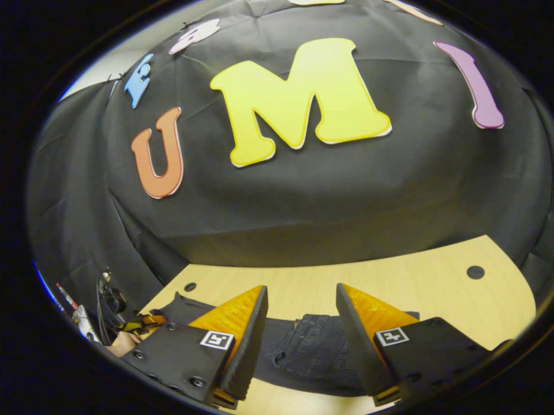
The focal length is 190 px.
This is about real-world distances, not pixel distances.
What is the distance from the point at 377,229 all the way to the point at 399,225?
0.05 meters

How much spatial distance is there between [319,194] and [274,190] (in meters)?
0.10

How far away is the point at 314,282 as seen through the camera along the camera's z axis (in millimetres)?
420

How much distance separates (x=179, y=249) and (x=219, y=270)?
0.19 m

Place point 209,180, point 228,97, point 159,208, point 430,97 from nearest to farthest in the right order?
point 430,97 → point 228,97 → point 209,180 → point 159,208

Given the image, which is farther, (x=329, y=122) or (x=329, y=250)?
(x=329, y=250)

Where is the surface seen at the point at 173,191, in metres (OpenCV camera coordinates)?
(-0.321, -0.058, 0.508)

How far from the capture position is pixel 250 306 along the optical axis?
10.7 cm

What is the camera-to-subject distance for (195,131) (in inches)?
16.71

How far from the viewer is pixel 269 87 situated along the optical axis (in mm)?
325

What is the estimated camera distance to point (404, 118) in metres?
0.26

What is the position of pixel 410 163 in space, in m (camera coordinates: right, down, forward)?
(0.257, -0.101, 0.287)

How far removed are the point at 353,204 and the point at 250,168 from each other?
241 millimetres

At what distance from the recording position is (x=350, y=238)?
15.94 inches

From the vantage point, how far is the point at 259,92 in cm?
33.6

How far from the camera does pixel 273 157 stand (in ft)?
1.25

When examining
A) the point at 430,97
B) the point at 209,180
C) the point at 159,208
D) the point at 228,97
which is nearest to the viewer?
the point at 430,97

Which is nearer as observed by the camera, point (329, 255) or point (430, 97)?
point (430, 97)

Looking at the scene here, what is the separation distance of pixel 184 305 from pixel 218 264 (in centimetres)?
21.8

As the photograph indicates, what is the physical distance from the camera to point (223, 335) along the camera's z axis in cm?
6.6

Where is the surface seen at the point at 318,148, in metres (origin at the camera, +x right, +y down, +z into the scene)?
(0.080, -0.132, 0.343)

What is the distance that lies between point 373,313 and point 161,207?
0.66 meters

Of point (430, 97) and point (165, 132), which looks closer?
point (430, 97)
